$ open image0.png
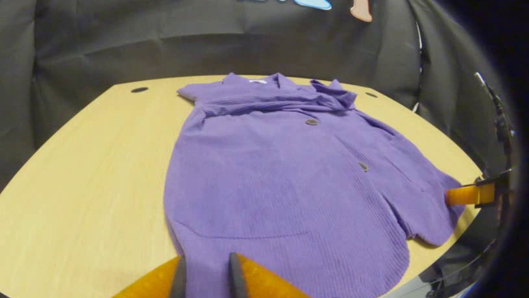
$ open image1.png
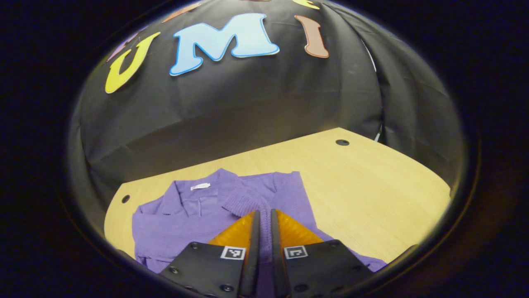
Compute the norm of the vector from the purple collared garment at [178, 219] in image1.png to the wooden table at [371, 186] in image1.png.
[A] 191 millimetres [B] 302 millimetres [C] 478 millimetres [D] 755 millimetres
C
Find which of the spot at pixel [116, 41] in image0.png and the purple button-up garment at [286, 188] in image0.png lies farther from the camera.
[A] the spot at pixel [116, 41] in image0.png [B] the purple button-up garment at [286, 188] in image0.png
A
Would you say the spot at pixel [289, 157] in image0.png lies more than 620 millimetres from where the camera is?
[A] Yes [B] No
B
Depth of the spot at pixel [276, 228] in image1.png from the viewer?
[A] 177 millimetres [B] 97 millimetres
B
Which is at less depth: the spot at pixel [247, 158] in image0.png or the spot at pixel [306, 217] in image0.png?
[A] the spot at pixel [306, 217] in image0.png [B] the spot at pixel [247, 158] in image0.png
A
